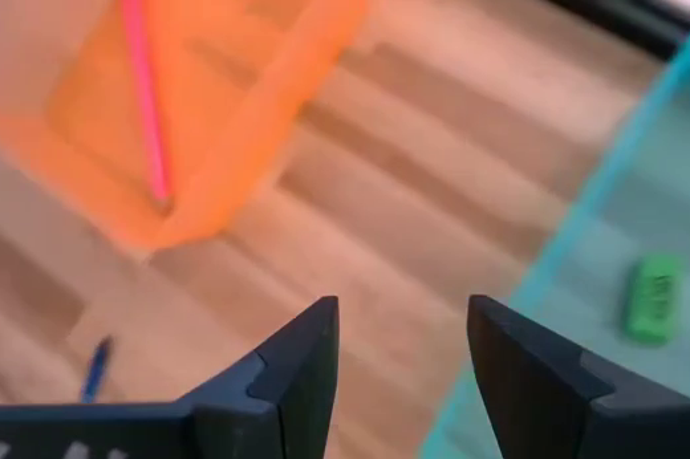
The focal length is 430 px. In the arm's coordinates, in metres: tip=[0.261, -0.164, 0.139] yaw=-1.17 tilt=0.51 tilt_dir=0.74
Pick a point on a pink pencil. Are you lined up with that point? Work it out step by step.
Pink pencil: at (134, 39)
Where the gripper would land: (431, 300)
Offset right in the image ≈ -0.197 m
Offset up in the image ≈ 0.174 m
Image right, in the arm's axes = (cos(yaw), sin(yaw)) = (cos(-1.17), sin(-1.17)) = (0.390, -0.921)
Image up, in the arm's axes = (-sin(yaw), cos(yaw)) = (0.921, 0.390)
Move = offset right × image right + offset up × image up = -0.197 × (0.390, -0.921) + 0.174 × (0.921, 0.390) = (0.083, 0.249) m
Goal = tip + move = (0.261, -0.164) + (0.083, 0.249) = (0.344, 0.085) m
Length of the move = √(0.083² + 0.249²) = 0.262 m
Lined up (within 0.02 m)? 0.262 ≥ 0.02, so no
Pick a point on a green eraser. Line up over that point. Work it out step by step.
Green eraser: at (656, 289)
Where the gripper would land: (431, 300)
Offset right in the image ≈ 0.120 m
Offset up in the image ≈ 0.007 m
Image right, in the arm's axes = (cos(yaw), sin(yaw)) = (cos(-1.17), sin(-1.17)) = (0.390, -0.921)
Image up, in the arm's axes = (-sin(yaw), cos(yaw)) = (0.921, 0.390)
Move = offset right × image right + offset up × image up = 0.120 × (0.390, -0.921) + 0.007 × (0.921, 0.390) = (0.053, -0.108) m
Goal = tip + move = (0.261, -0.164) + (0.053, -0.108) = (0.314, -0.272) m
Length of the move = √(0.053² + (-0.108)²) = 0.120 m
Lined up before the move (within 0.02 m)? 0.120 ≥ 0.02, so no
